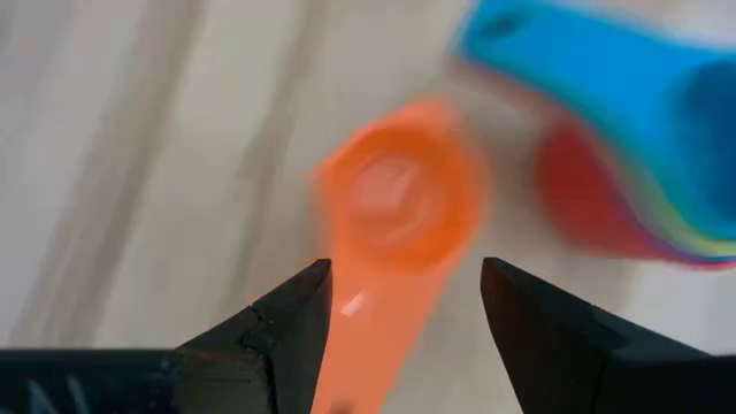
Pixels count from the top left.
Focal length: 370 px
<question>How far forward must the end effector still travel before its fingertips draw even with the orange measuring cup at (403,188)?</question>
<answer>2 inches</answer>
